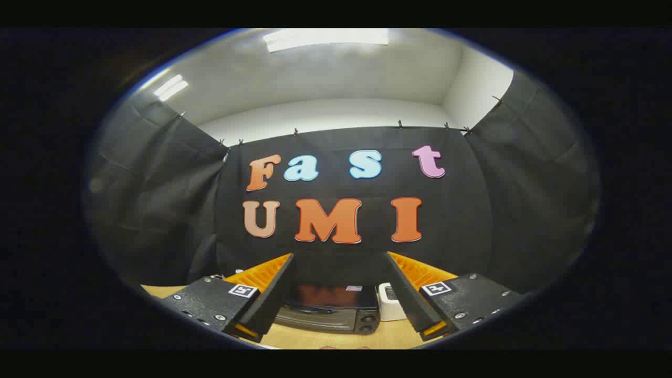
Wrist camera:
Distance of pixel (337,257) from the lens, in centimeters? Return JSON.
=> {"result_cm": 87.1}
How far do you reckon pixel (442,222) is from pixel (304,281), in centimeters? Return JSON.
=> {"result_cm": 86.5}
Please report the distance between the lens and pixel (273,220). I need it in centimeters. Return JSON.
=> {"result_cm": 98.0}
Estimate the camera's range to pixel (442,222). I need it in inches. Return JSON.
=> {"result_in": 32.3}
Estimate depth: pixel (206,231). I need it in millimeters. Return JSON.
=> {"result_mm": 915}
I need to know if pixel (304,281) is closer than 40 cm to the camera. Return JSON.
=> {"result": false}
